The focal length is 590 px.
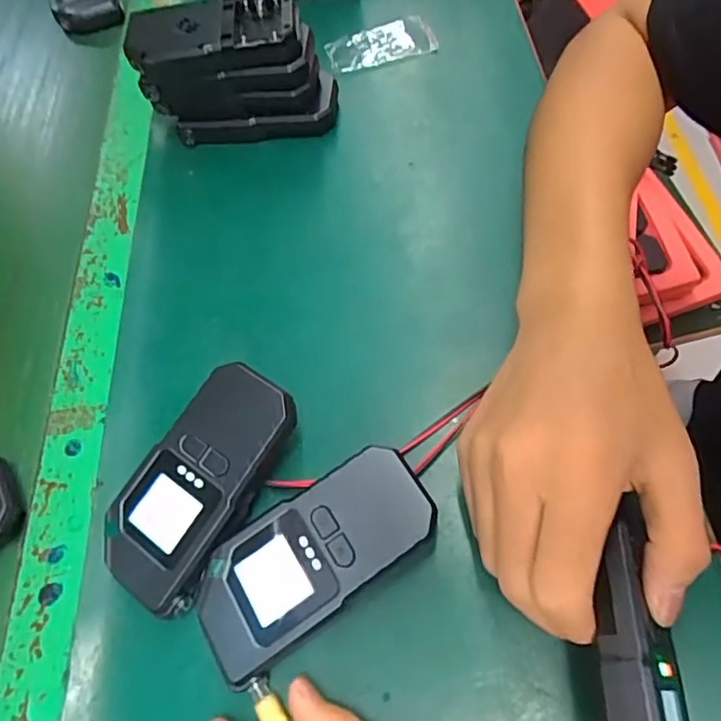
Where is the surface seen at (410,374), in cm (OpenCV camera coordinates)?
(3.0, 0.7, 33.8)

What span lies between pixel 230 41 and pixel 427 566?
13.36 inches

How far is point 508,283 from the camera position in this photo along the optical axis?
14.03 inches

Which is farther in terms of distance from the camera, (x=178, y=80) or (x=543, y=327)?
(x=178, y=80)

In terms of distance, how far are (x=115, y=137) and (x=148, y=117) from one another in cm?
3.1

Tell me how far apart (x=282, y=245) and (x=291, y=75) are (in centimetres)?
11.6

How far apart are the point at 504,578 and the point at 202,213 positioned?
0.313 metres

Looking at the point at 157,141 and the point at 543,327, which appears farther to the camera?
the point at 157,141

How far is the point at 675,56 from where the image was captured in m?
0.321

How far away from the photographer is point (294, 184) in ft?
1.353

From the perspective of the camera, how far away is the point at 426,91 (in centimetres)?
44.6

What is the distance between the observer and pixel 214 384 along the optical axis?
0.316 metres

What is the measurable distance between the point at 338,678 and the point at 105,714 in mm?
107

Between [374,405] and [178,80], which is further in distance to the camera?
[178,80]

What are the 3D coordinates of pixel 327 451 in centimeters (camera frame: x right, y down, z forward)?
(-1.8, 5.0, 32.9)

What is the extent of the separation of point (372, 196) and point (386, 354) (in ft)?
0.396

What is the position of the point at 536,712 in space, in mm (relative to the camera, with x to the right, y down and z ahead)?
(77, 152, 258)

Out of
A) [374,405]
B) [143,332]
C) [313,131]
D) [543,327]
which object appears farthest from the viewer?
[313,131]

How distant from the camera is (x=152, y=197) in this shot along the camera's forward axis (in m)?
0.434

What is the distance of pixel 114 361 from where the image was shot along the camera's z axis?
0.371 m

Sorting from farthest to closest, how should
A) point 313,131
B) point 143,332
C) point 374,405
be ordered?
point 313,131 → point 143,332 → point 374,405

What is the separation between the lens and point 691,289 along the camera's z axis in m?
0.626

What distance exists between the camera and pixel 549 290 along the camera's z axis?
0.279 meters
